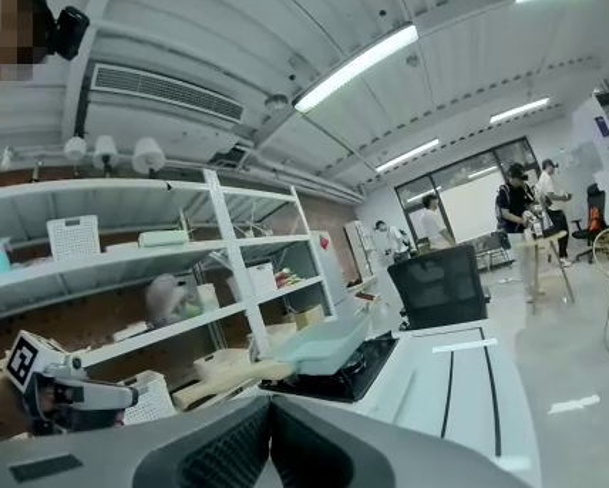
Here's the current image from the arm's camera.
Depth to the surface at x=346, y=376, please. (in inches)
12in
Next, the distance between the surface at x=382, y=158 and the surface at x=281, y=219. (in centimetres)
261cm
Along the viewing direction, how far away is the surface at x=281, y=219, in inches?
122in
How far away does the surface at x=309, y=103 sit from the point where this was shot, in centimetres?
183cm
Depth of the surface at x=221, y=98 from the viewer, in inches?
64in
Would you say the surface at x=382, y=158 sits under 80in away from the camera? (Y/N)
N
